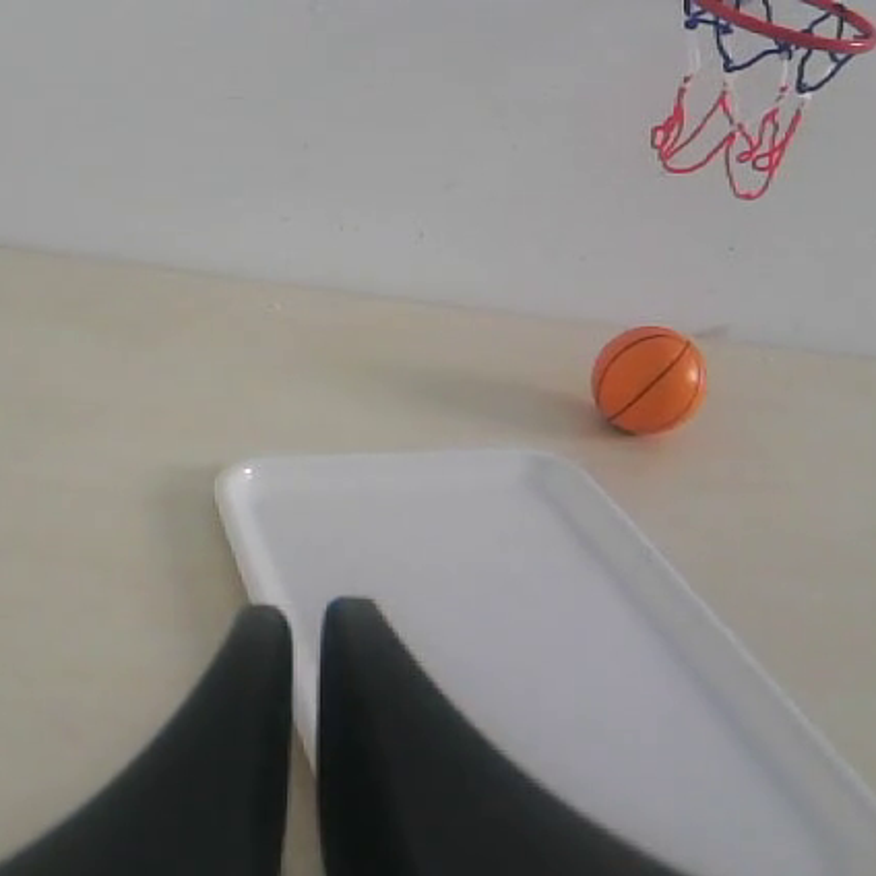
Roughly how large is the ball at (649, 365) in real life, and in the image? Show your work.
Real size ≈ 5.7 cm
Endpoints: (649, 327), (649, 432)
Size in the image = 432 - 327 = 105 px
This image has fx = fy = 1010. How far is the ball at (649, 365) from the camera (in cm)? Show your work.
Distance from the camera = focal length × real size / size in the image = 1010 × 5.7 / 105 = 54.8 cm
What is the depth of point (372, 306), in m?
0.673
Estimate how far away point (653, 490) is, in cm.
52.5
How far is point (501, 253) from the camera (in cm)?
66.4
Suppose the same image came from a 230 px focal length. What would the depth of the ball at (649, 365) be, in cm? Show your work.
Distance from the camera = focal length × real size / size in the image = 230 × 5.7 / 105 = 12.5 cm
